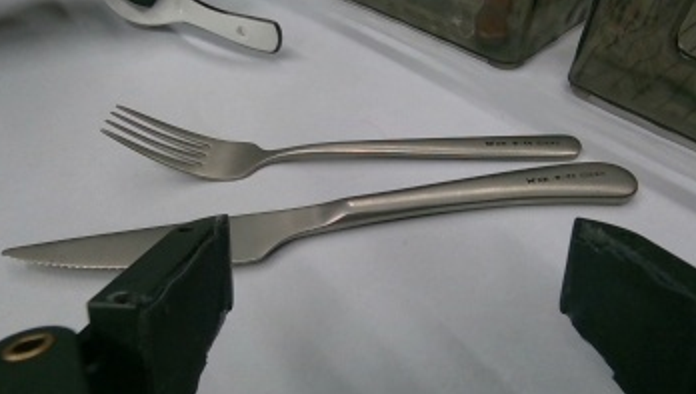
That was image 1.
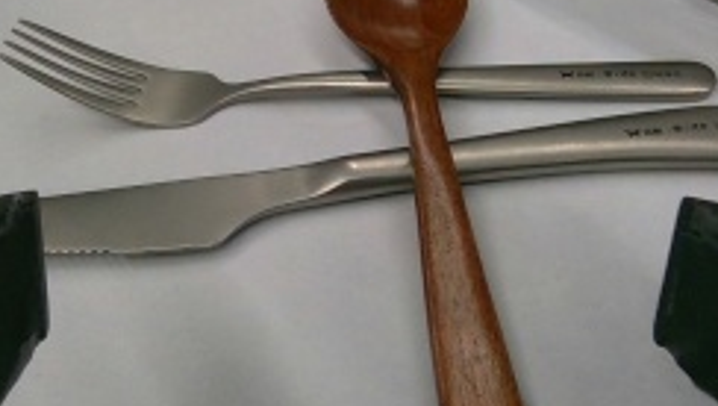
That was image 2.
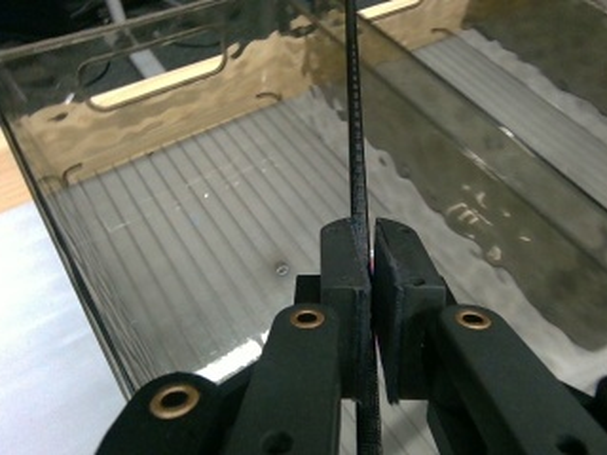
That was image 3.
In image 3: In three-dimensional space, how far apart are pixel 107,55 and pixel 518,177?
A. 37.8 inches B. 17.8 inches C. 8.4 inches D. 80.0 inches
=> C. 8.4 inches
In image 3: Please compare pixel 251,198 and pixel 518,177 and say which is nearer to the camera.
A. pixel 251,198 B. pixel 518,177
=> B. pixel 518,177
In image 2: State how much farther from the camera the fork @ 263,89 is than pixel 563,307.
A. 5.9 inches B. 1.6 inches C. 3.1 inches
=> B. 1.6 inches
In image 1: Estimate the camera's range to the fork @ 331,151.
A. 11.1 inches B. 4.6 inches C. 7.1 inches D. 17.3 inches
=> C. 7.1 inches
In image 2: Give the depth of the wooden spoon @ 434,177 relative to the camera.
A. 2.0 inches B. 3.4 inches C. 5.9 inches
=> C. 5.9 inches
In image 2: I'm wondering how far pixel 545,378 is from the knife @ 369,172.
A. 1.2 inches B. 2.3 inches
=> B. 2.3 inches
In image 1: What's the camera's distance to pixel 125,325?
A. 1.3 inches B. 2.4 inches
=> B. 2.4 inches
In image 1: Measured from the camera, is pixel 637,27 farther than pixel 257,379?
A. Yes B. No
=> A. Yes
